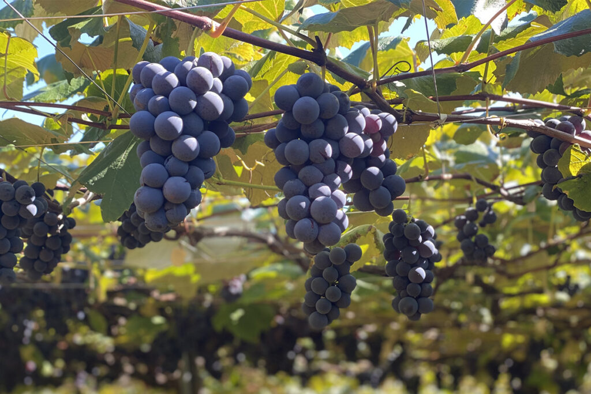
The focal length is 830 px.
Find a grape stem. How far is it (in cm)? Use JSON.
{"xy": [280, 26], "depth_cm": 73.2}
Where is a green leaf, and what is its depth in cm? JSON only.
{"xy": [115, 176], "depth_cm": 80.2}
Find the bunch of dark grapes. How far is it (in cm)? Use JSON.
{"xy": [182, 130], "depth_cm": 63.6}
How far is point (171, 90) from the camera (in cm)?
64.1
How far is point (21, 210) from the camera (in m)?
0.880
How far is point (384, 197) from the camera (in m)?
0.693
